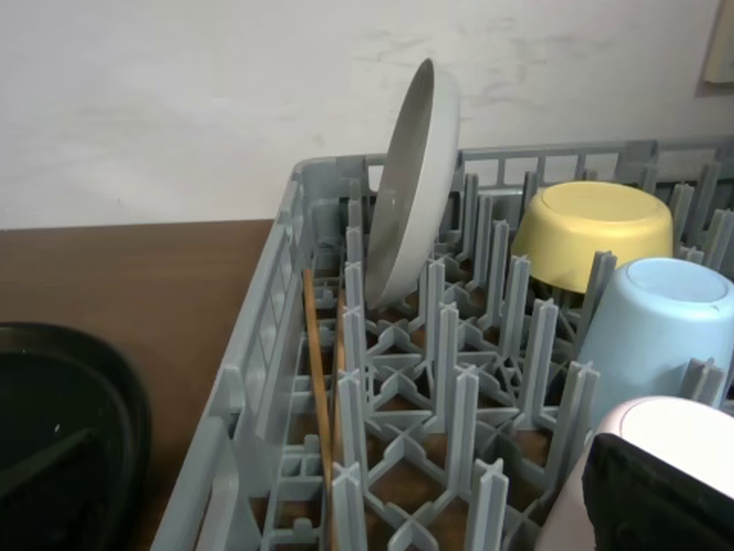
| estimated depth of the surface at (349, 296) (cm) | 31 |
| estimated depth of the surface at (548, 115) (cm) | 57 |
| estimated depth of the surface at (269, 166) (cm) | 60 |
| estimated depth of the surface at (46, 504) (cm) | 7 |
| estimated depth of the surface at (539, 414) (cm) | 30 |
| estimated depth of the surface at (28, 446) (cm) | 32 |
